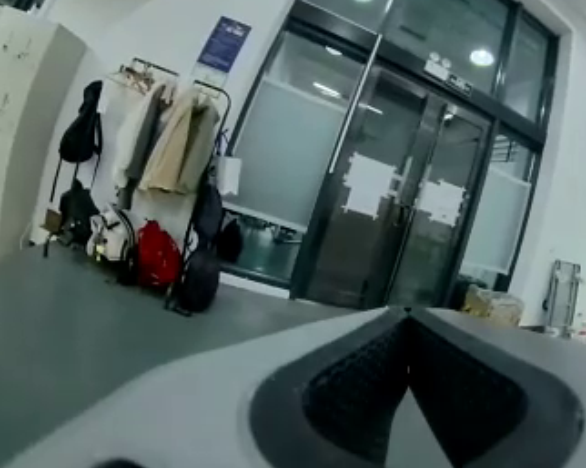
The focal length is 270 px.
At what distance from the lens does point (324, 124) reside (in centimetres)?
248.9

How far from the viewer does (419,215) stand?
264.3 cm

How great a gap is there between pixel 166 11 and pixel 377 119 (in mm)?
2168

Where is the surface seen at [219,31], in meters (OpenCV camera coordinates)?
(-0.730, -1.582, 1.987)

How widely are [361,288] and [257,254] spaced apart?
42.26 inches

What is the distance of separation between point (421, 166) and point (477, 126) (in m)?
0.900

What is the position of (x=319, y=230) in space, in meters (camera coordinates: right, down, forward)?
(0.243, -0.031, 2.663)

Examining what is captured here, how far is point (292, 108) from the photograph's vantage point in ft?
8.074

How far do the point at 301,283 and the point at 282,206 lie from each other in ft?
2.439

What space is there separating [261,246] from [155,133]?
135.3cm

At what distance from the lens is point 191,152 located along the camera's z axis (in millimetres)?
1814

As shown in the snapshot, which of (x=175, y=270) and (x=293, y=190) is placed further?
(x=293, y=190)

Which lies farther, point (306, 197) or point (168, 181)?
point (306, 197)

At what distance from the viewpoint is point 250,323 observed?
7.045 feet

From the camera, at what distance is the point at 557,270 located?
243.3cm

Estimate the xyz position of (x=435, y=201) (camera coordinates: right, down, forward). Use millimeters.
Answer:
(1477, -310, 2610)

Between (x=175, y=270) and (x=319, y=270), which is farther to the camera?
(x=319, y=270)

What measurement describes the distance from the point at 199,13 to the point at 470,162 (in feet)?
10.113

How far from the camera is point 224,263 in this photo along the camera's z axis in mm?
2778

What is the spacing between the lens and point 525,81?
2324 mm

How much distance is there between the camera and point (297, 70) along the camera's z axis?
2.386m
